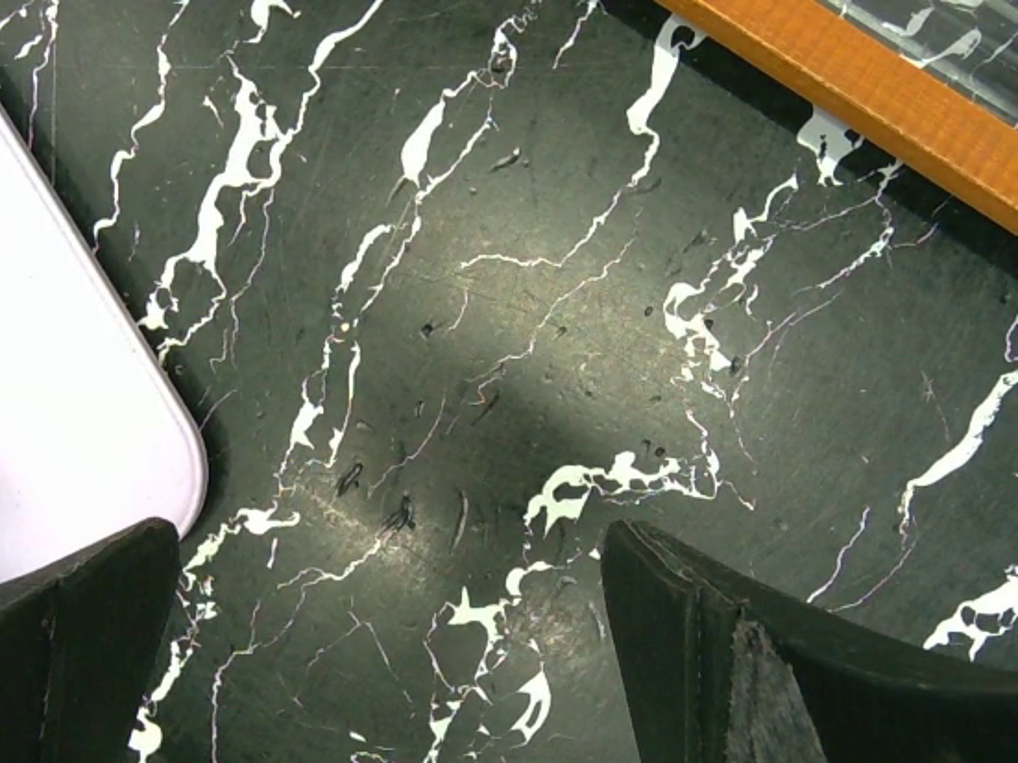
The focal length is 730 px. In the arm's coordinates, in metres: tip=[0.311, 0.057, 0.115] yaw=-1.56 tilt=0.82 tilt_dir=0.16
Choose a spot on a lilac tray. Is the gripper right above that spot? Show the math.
Lilac tray: pixel (13, 425)
Going straight down, the gripper lands at: (439, 477)
Gap right in the image ≈ -0.156 m
Gap up in the image ≈ 0.016 m
Image right, in the arm's axes = (cos(yaw), sin(yaw)) = (cos(-1.56), sin(-1.56)) = (0.011, -1.000)
Image up, in the arm's axes = (-sin(yaw), cos(yaw)) = (1.000, 0.011)
Move = gap right × image right + gap up × image up = -0.156 × (0.011, -1.000) + 0.016 × (1.000, 0.011) = (0.014, 0.156) m
Goal = tip + move = (0.311, 0.057) + (0.014, 0.156) = (0.325, 0.213) m
Length of the move = √(0.014² + 0.156²) = 0.157 m
Lined up (within 0.02 m)? 0.157 ≥ 0.02, so no
